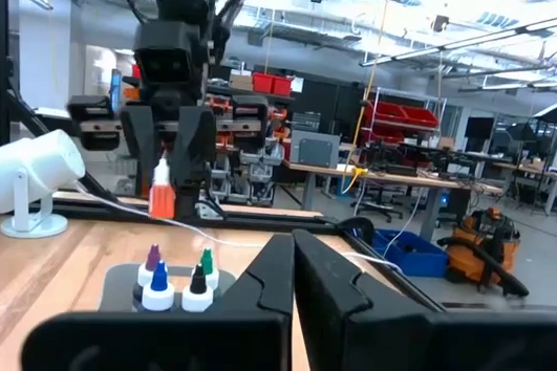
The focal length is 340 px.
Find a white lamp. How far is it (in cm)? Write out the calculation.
Pixel: (13, 176)
Opposite edges: (13, 143), (44, 236)
Apparent span = sqrt((44 - 13)^2 + (236 - 143)^2) = 98 px
True span ≈ 16.5 cm
Distance from the camera = focal length * true span / apparent span = 340 * 16.5 / 98 = 57.2 cm
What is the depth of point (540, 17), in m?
4.187
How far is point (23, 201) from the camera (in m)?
0.557
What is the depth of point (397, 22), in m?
4.589
